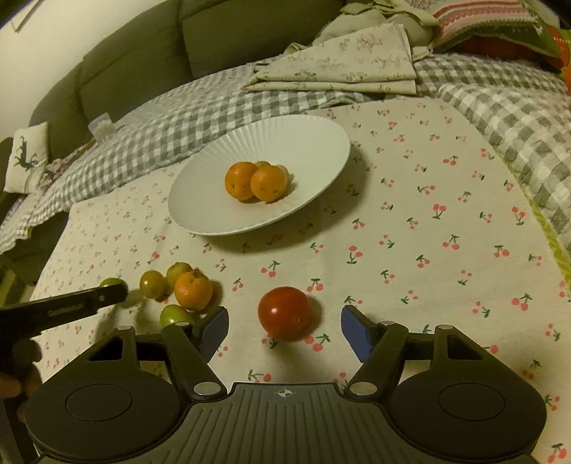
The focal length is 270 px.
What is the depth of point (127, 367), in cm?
5.8
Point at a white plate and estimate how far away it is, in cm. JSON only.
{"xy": [303, 143], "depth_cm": 31.0}
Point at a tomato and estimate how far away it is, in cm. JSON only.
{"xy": [284, 312], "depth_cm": 17.2}
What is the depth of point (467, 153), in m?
0.219
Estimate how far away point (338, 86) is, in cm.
36.1
